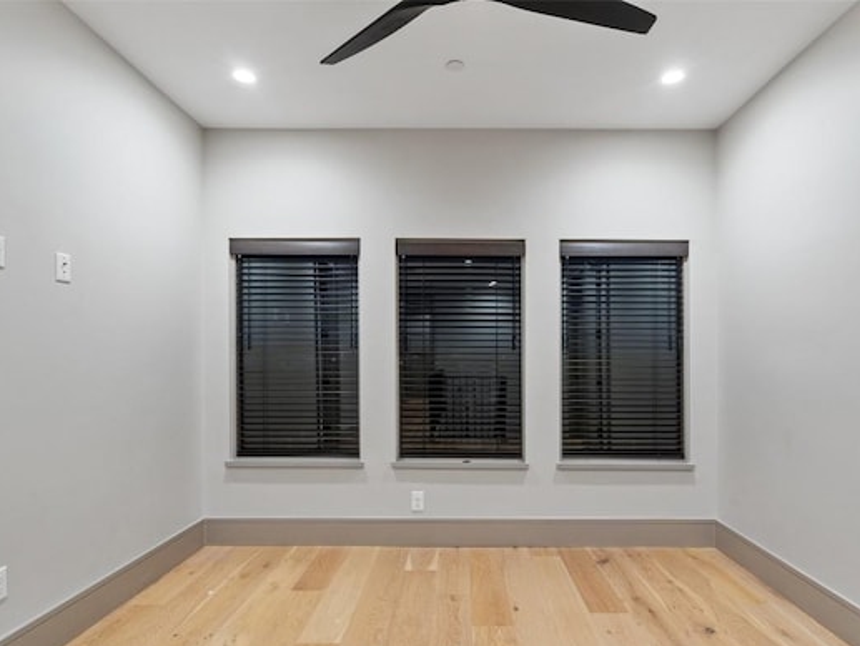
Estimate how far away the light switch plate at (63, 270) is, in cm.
205.9
